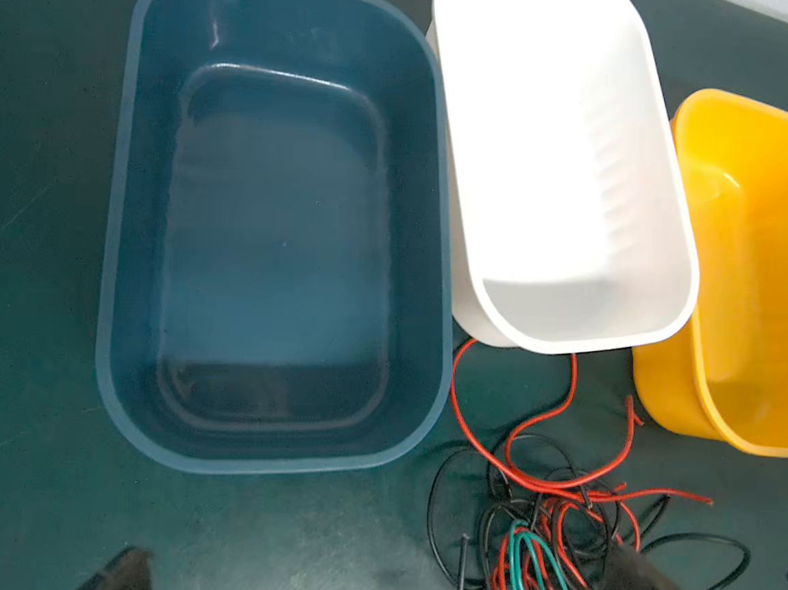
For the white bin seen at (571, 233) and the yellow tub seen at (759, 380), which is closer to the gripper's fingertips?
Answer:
The white bin.
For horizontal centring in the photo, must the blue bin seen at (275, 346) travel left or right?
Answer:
Right.
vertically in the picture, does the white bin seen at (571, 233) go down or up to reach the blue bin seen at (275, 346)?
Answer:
Down.
